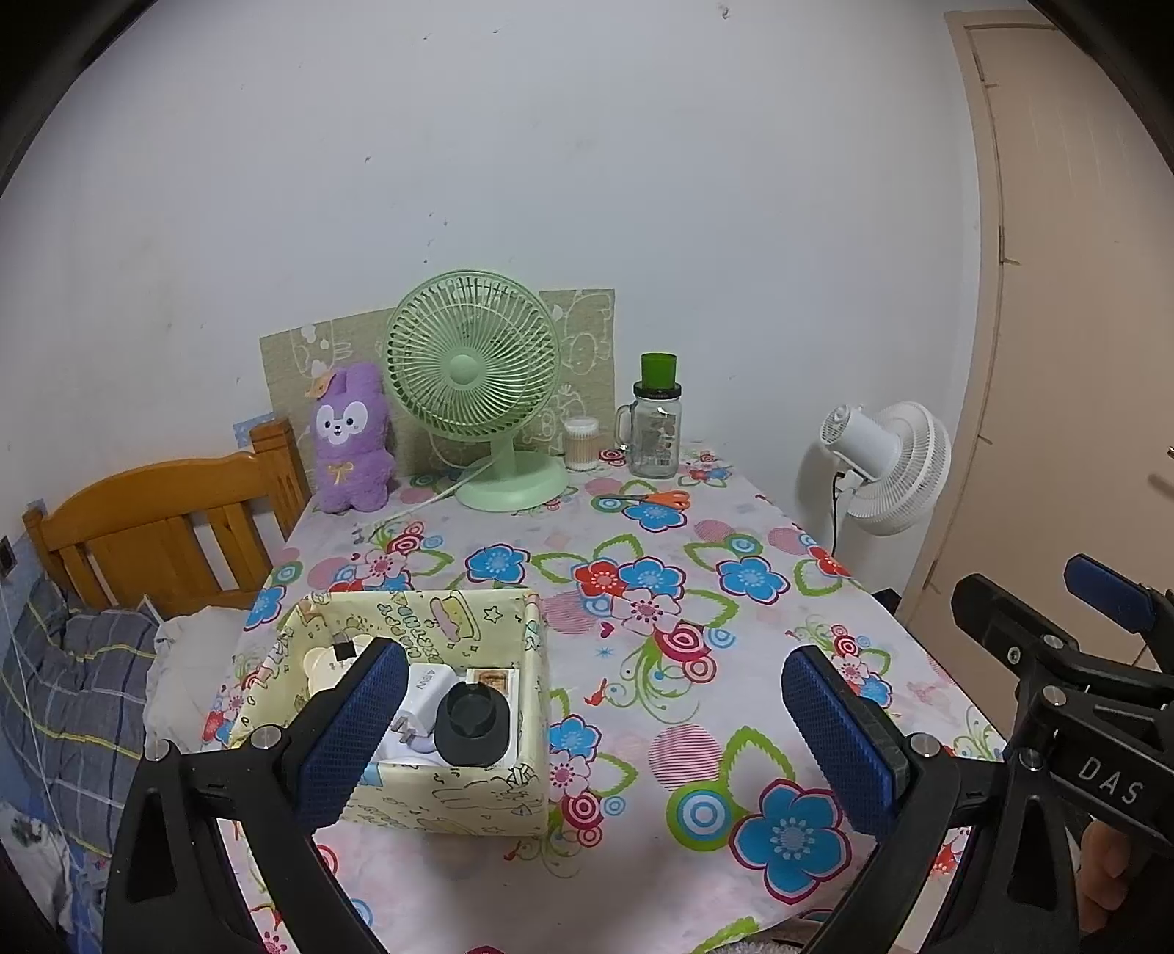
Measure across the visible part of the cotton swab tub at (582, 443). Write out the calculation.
Actual size ≈ 8.7 cm
Edge pixels: (581, 417), (581, 471)
Size in pixels = 471 - 417 = 54 px
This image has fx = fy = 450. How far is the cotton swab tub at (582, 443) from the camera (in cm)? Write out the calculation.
Depth = focal length · actual size / size in pixels = 450 · 8.7 / 54 = 72.5 cm
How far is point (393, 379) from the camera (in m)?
0.50
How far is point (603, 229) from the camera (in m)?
0.62
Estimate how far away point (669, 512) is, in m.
0.60
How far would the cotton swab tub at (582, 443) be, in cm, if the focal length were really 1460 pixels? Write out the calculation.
Depth = focal length · actual size / size in pixels = 1460 · 8.7 / 54 = 235.2 cm
